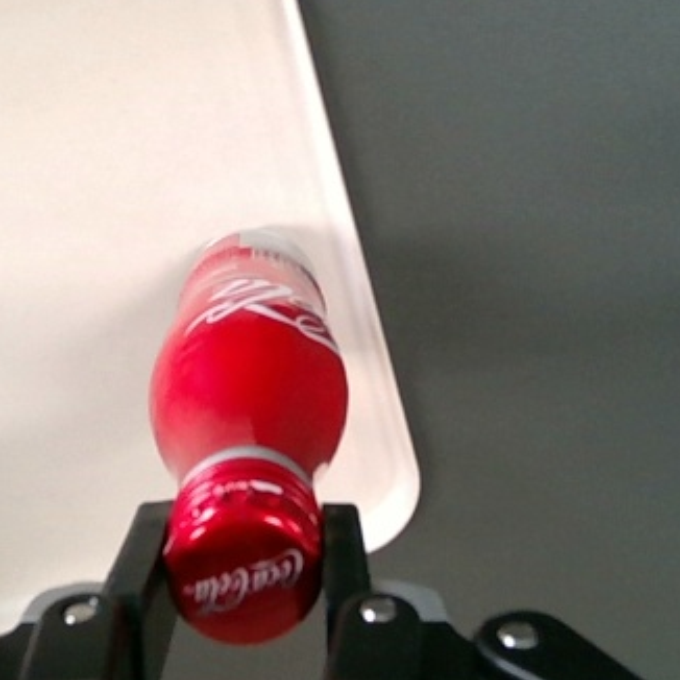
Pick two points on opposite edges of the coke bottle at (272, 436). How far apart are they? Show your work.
Physical span ≈ 4.1 cm
Endpoints: (155, 436), (338, 436)
Span in pixels = 338 - 155 = 183 px
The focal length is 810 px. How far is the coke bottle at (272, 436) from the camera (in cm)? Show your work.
Distance = focal length × physical span / span in pixels = 810 × 4.1 / 183 = 18.1 cm
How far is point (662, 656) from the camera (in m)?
0.36
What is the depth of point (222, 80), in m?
0.30
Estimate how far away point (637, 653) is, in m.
0.36
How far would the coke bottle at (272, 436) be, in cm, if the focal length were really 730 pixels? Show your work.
Distance = focal length × physical span / span in pixels = 730 × 4.1 / 183 = 16.4 cm
